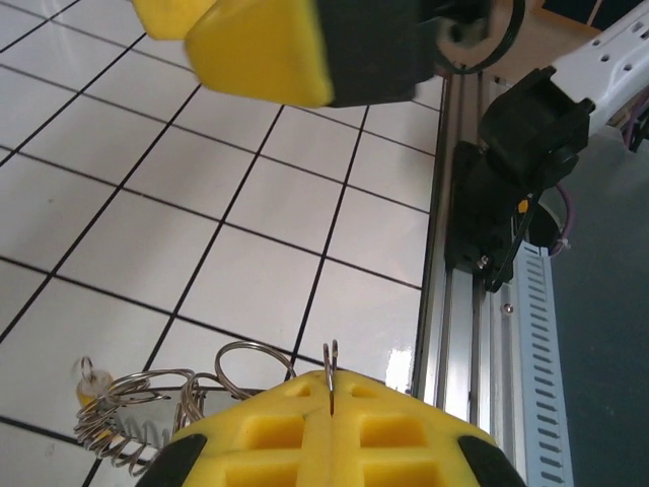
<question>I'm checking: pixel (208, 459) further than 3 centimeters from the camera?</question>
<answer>yep</answer>
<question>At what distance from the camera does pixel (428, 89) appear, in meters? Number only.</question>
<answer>0.59</answer>
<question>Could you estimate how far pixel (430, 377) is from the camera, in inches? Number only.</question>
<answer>13</answer>
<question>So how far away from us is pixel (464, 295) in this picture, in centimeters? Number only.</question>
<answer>39</answer>
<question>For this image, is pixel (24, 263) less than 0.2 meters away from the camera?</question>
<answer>nope</answer>
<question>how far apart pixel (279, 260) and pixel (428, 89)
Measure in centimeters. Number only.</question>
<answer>38</answer>
